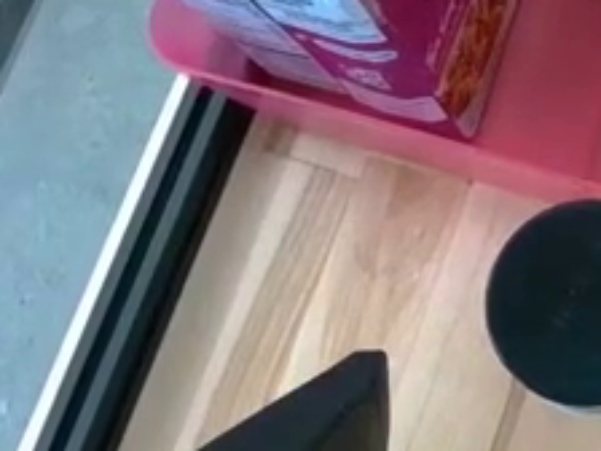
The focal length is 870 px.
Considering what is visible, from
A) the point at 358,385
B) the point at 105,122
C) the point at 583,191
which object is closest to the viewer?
the point at 358,385

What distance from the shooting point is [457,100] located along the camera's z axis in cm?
28.9

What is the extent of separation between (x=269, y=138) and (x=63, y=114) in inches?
47.70

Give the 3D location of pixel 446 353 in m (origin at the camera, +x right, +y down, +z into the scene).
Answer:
(0.050, 0.044, 0.298)

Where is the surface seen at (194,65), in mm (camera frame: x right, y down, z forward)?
(-34, -54, 312)

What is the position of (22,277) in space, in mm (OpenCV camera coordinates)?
(-405, 80, 1449)

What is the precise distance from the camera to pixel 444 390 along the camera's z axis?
0.295 metres

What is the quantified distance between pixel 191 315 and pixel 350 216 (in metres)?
0.071

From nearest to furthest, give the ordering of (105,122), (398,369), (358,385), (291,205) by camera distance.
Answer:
(358,385) < (398,369) < (291,205) < (105,122)

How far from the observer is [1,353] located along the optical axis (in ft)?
4.685

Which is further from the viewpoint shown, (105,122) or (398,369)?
(105,122)

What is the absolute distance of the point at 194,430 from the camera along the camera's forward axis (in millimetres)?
333

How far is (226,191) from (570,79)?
139 millimetres

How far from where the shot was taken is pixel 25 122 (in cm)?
153.6

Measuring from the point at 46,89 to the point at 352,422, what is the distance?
1517mm

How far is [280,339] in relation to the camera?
32.7 cm

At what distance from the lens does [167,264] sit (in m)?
0.345

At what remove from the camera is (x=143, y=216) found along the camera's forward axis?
0.350 metres

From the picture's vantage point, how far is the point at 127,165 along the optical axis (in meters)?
1.417

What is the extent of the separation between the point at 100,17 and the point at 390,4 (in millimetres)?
1358

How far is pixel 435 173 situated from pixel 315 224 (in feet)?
0.163
